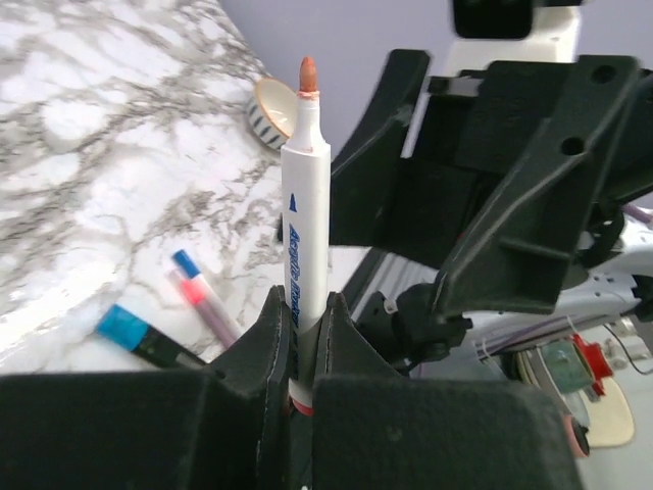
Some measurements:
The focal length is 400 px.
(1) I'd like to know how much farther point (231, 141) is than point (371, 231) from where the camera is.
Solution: Estimated 341 millimeters.
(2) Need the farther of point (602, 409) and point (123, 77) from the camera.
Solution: Looks like point (602, 409).
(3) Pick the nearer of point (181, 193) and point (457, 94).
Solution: It's point (457, 94).
